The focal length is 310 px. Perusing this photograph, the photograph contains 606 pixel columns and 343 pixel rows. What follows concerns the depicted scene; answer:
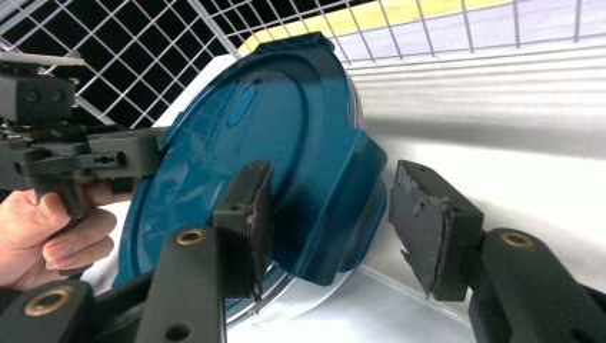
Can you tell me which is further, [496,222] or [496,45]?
[496,45]

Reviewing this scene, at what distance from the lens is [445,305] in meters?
0.13

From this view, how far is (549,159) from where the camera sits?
5.31 inches

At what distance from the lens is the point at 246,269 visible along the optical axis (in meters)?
0.07

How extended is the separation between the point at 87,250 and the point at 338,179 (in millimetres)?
217

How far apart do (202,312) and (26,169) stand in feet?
0.65

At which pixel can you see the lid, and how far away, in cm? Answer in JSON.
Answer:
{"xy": [236, 150], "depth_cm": 16.2}

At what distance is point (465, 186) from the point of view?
148 mm

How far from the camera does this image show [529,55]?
0.18 metres

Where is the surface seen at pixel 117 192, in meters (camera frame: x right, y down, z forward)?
(-0.141, 0.016, 0.236)

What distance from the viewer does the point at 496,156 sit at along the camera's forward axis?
0.15 m

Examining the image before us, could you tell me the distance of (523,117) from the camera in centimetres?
15.4

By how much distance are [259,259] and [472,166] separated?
4.89 inches

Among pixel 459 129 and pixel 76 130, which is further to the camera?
pixel 76 130

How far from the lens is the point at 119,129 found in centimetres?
25.1

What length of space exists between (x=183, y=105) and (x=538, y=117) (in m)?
0.47

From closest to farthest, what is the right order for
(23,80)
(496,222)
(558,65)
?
(496,222)
(558,65)
(23,80)

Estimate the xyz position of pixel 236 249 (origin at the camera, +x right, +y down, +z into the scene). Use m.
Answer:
(-0.015, 0.018, 0.070)
